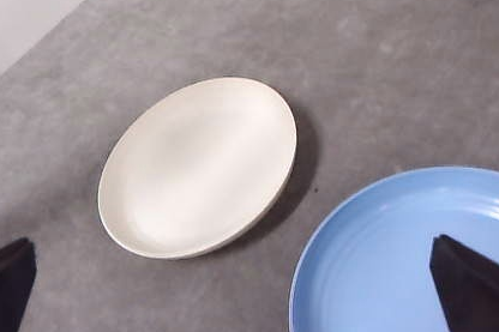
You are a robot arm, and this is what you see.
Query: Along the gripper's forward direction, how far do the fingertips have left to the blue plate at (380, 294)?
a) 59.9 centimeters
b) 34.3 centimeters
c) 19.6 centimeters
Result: c
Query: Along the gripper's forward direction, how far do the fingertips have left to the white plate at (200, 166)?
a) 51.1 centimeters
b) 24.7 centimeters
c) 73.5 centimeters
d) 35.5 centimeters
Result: d
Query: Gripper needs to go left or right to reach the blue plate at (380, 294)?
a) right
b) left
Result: a
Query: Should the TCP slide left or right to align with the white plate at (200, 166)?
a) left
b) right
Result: a
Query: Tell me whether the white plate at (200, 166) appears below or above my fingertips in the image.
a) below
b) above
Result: b
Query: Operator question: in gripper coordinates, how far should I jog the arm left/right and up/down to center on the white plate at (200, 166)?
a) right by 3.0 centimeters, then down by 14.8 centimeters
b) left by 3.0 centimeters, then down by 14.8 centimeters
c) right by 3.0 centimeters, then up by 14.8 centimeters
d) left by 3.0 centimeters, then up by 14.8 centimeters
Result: b
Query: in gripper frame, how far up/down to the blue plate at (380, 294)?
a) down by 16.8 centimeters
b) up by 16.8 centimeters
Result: a
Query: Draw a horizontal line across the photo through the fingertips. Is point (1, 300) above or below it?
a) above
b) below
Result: b
